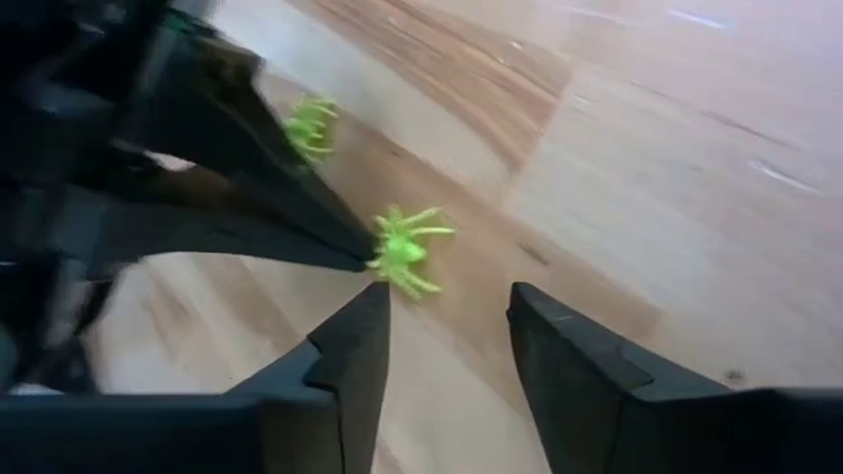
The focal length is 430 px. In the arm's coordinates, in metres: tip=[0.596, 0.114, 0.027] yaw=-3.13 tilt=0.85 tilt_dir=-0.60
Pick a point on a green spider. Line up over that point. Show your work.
Green spider: pixel (405, 246)
Spot straight below the gripper: (498, 306)
Error right in the image ≈ -0.032 m
Error up in the image ≈ 0.017 m
Image right, in the arm's axes = (cos(yaw), sin(yaw)) = (cos(-3.13), sin(-3.13)) = (-1.000, -0.012)
Image up, in the arm's axes = (-sin(yaw), cos(yaw)) = (0.012, -1.000)
Move = error right × image right + error up × image up = -0.032 × (-1.000, -0.012) + 0.017 × (0.012, -1.000) = (0.032, -0.017) m
New position = tip + move = (0.596, 0.114) + (0.032, -0.017) = (0.628, 0.097) m
Distance to move = √(0.032² + (-0.017)²) = 0.036 m
Lined up before the move (within 0.02 m)? 0.036 ≥ 0.02, so no
